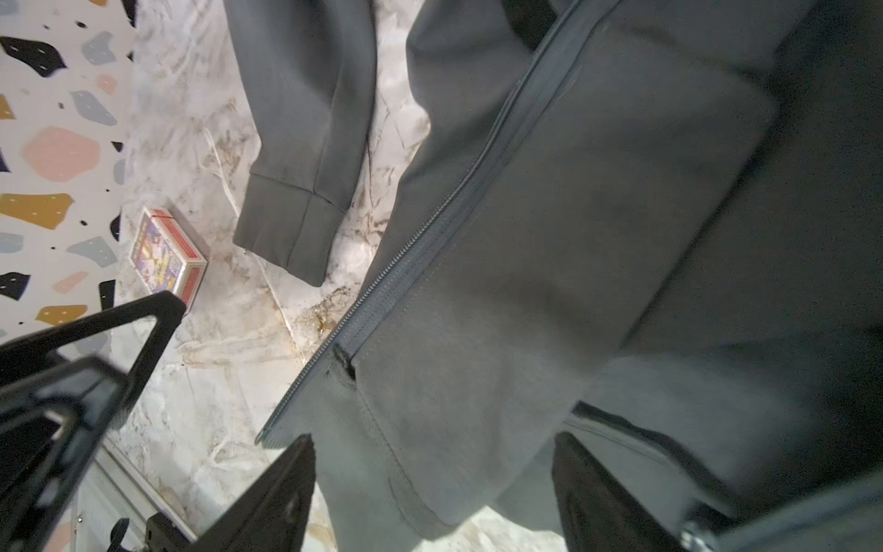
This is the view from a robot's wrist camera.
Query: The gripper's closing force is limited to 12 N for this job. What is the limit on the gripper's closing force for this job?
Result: The closing force is limited to 12 N.
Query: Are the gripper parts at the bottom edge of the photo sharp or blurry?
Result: Blurry and out of focus
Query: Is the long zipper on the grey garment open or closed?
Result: The zipper is open.
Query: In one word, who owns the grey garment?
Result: Unknown
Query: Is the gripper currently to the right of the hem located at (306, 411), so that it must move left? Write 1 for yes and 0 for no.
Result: 1
